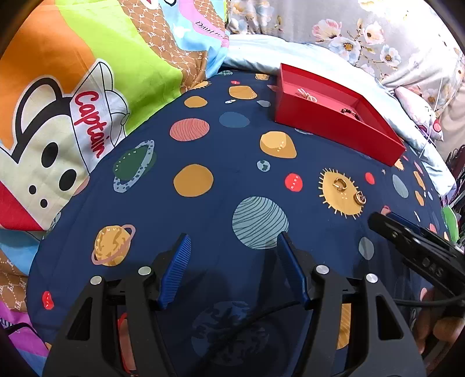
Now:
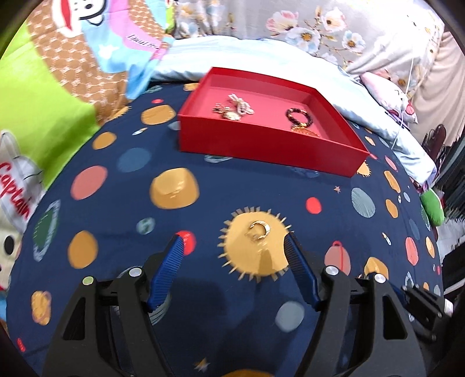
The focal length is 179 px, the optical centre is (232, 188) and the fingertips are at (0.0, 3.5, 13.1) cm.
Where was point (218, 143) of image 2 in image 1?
[304, 120]
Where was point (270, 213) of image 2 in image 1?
[345, 175]
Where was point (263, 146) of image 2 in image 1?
[336, 128]
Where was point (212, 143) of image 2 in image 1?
[299, 119]
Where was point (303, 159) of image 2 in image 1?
[360, 144]
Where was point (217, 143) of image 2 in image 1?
[303, 120]
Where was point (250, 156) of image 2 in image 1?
[325, 135]
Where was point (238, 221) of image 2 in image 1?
[327, 175]
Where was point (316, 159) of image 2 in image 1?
[369, 147]
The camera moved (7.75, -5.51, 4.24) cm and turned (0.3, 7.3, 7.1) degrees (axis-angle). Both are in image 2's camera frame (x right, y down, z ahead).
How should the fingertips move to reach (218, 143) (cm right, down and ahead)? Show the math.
Same point in image 1: (304, 120)
Lens distortion: too large to triangulate
Depth ≈ 18.8 cm
Right of the camera ≈ -1.6 cm
Down from the camera ≈ -4.9 cm
Offset = (right, down, depth) - fingertips = (-1.6, -4.9, 18.8) - (0.0, 3.5, 13.1) = (-1.6, -8.4, 5.7) cm
Between the fingers? no
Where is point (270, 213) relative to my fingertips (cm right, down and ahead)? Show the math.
Same point in image 1: (345, 175)
Lens distortion: too large to triangulate
Depth ≈ 16.7 cm
Right of the camera = (x - centre x) × depth / focal length = (270 - 232) × 16.7 / 179 = 3.5 cm
Down from the camera = (y - centre y) × depth / focal length = (213 - 188) × 16.7 / 179 = 2.3 cm
Offset = (right, down, depth) - fingertips = (3.5, 2.3, 16.7) - (0.0, 3.5, 13.1) = (3.5, -1.2, 3.6) cm
Between the fingers? no
